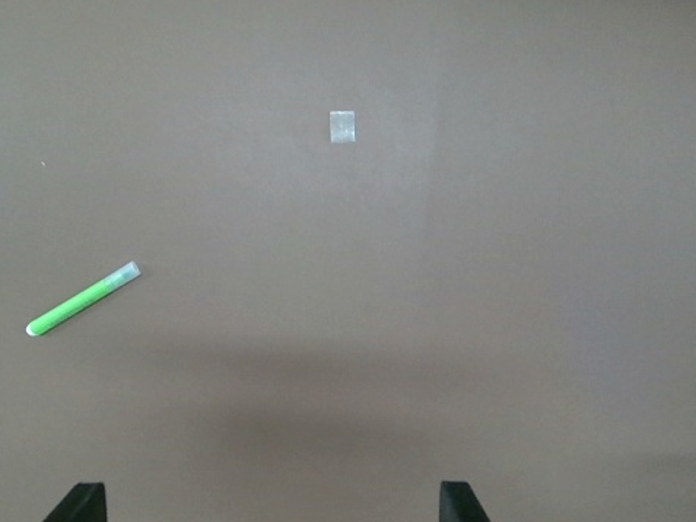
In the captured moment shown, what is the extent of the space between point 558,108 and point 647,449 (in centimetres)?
35.6

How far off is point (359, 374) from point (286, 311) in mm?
98

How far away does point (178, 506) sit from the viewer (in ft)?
1.901

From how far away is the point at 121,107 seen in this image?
553mm

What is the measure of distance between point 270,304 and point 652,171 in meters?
0.397

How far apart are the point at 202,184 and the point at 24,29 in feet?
0.767

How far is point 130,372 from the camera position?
570 mm

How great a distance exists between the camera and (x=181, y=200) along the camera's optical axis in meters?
0.561

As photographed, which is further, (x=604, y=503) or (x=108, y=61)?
(x=604, y=503)

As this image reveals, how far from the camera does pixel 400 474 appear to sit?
22.97 inches

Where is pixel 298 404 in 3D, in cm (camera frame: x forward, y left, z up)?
(57.6, 5.1, -14.8)

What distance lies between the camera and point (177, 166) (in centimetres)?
55.9

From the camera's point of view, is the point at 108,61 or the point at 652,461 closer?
the point at 108,61

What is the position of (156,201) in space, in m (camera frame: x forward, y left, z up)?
(0.560, 0.193, 0.059)

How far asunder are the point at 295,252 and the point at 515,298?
225mm

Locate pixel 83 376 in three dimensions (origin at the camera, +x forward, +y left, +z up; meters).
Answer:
(0.568, 0.276, -0.121)

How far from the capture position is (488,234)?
0.571 meters

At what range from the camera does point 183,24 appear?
54.9 cm

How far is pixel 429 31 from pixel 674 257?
327 mm

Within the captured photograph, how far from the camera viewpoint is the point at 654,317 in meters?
0.580
